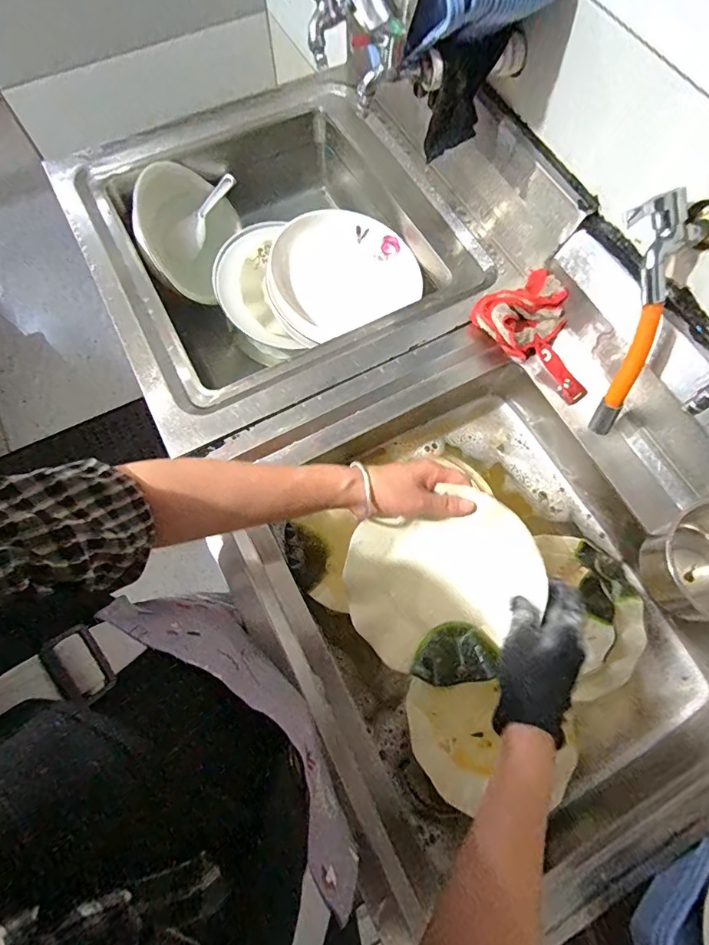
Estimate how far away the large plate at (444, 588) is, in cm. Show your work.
Opposite edges: (352, 625), (534, 539)
Actual span ≈ 22.1 cm
Span in the image = √((534 − 352)² + (625 − 539)²) = 201 px
Focal length ≈ 450 px
Depth = focal length × actual span / span in the image = 450 × 22.1 / 201 = 49.5 cm
